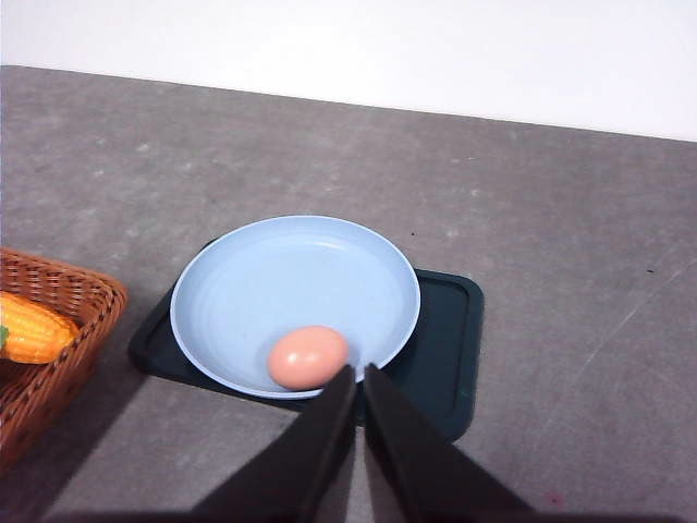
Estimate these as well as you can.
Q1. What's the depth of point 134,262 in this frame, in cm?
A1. 47.9 cm.

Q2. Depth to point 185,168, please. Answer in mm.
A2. 610 mm.

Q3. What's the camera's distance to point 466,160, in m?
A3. 0.630 m.

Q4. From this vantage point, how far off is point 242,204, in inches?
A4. 21.7 in.

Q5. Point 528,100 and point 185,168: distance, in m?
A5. 0.470 m.

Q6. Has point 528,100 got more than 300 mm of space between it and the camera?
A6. Yep.

